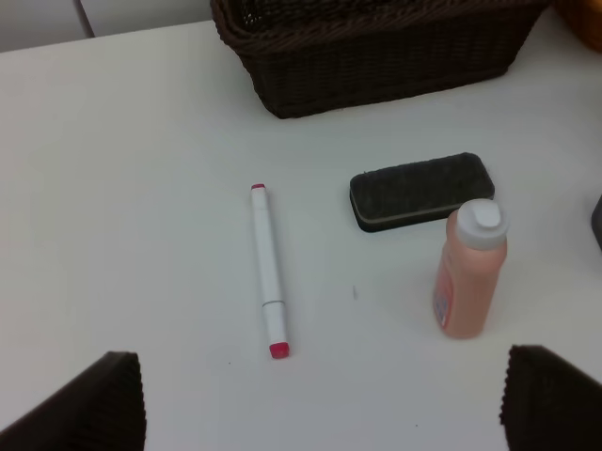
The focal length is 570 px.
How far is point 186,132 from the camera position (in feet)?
1.75

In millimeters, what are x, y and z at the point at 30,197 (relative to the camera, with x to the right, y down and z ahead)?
(-236, -27, 494)

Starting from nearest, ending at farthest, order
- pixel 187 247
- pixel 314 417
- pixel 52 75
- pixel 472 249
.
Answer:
pixel 472 249, pixel 314 417, pixel 187 247, pixel 52 75

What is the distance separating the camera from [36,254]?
1.501 ft

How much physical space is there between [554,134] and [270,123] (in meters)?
0.25

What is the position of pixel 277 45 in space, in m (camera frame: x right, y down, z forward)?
(-0.022, -0.143, 0.447)

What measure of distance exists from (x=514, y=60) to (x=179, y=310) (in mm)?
404

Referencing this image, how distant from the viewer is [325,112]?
53.9 centimetres

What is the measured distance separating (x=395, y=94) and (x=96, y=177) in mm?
282

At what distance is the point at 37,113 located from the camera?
1.840ft

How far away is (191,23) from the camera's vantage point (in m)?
0.64

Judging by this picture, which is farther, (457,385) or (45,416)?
(457,385)

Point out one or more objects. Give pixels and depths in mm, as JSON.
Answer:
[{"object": "white marker", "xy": [265, 272], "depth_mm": 416}]

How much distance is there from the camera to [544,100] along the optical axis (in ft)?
1.75

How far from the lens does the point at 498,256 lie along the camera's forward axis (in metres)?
0.32

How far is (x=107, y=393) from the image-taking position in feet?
0.34

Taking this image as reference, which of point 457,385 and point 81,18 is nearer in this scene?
point 457,385

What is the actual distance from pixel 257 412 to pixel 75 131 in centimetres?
33.1
